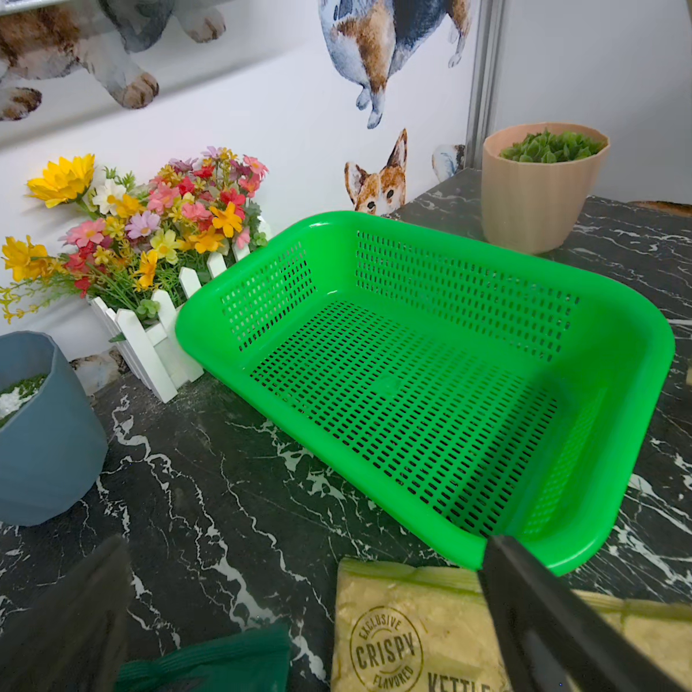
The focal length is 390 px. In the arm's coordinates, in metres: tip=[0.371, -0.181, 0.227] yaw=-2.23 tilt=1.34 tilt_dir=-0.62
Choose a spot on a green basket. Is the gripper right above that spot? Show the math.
Green basket: pixel (463, 368)
Spot straight below the gripper: below the picture
Offset right in the picture ~ 0.131 m
Offset up in the picture ~ 0.254 m
Picture right, in the arm's axes = (cos(yaw), sin(yaw)) = (cos(-2.23), sin(-2.23)) = (-0.612, -0.790)
Picture up, in the arm's axes = (-sin(yaw), cos(yaw)) = (0.790, -0.612)
Move = offset right * picture right + offset up * picture up = 0.131 * (-0.612, -0.790) + 0.254 * (0.790, -0.612) = (0.120, -0.259) m
Target = tip + move = (0.371, -0.181) + (0.120, -0.259) = (0.491, -0.440) m
Length of the move = sqrt(0.120**2 + (-0.259)**2) = 0.285 m
Lined up (within 0.02 m)? 0.285 >= 0.02, so no
